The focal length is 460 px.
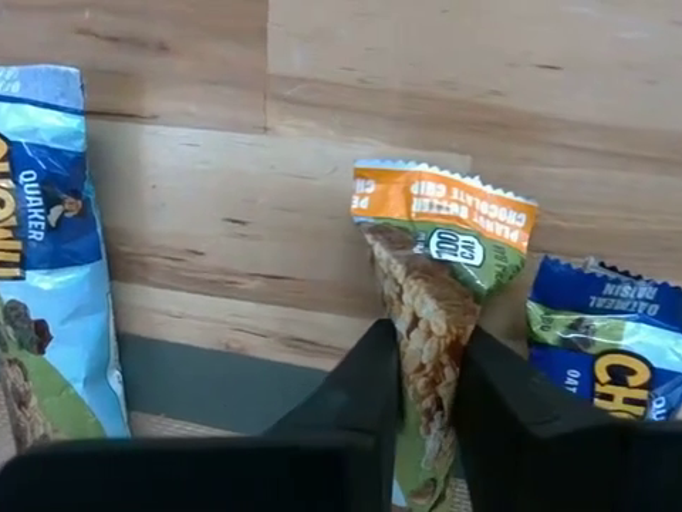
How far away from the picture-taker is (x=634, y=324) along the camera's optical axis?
8.8cm

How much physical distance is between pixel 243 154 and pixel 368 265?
0.138 ft

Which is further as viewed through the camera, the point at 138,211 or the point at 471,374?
the point at 138,211

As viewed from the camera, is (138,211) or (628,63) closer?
(628,63)

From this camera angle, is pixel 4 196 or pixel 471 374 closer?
pixel 471 374

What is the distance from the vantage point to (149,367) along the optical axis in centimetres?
14.1

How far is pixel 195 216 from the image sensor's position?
0.126 meters

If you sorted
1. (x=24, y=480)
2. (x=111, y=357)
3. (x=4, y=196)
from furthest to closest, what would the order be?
(x=111, y=357)
(x=4, y=196)
(x=24, y=480)

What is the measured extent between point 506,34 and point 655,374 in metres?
0.077

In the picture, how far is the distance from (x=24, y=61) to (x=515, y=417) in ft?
0.480

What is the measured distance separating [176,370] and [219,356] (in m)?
0.016

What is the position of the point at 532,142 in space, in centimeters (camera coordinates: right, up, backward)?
(4.3, 2.5, -10.1)

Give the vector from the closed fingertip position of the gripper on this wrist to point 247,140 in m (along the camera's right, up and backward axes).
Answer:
(-0.042, 0.048, -0.009)

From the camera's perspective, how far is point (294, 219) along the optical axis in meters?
0.119

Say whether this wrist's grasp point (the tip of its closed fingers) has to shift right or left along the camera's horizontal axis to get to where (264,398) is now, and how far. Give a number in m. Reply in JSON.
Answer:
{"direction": "left", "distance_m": 0.041}

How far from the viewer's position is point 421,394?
0.089 metres

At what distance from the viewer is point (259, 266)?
0.125 metres

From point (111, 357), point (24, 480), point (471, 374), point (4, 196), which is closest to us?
point (24, 480)

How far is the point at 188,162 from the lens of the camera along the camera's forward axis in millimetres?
123

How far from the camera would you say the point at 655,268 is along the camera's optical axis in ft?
0.329

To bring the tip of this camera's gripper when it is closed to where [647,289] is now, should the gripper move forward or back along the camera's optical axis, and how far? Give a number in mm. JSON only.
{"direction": "back", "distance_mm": 21}

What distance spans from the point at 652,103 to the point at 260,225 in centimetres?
9.5

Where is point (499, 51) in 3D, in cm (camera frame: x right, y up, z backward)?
(3.5, 4.4, -9.8)

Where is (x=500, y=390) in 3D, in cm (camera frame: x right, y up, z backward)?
(2.4, -2.0, -6.7)

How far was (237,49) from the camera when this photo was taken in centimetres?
11.2

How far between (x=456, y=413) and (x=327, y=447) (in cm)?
5.8

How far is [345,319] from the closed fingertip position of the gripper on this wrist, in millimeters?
23
